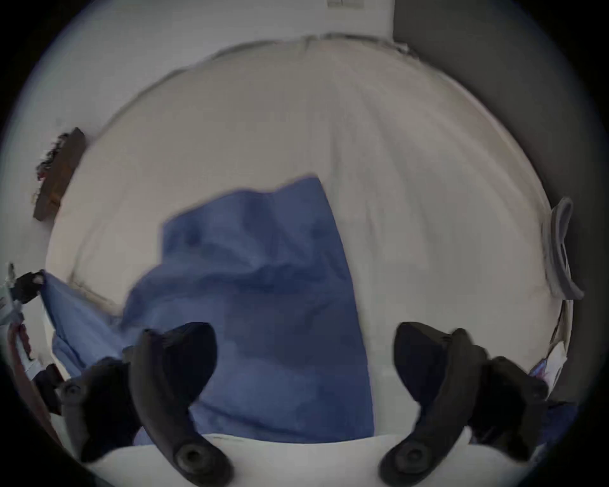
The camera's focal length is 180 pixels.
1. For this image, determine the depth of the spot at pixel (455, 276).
~11.2cm
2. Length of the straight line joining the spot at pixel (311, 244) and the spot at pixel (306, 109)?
~16.3cm
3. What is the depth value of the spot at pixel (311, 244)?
~12.7cm
